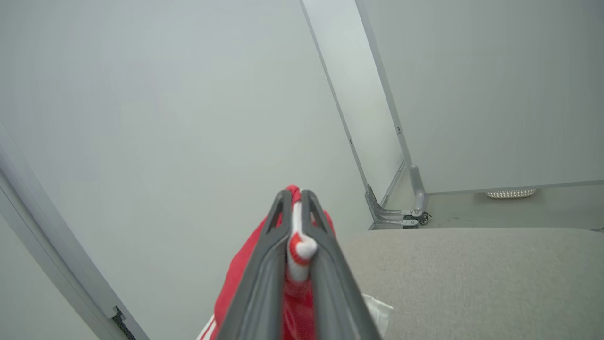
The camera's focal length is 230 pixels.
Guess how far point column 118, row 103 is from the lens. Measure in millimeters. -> Somewhere near 469 millimeters.
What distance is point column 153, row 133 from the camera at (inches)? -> Somewhere near 20.5 inches.
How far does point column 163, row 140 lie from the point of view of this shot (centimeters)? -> I'd say 53.6 centimeters.
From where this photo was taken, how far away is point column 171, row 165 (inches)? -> 21.9 inches or so.
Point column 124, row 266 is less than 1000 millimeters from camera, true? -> Yes.
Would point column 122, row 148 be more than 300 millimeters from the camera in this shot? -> Yes.
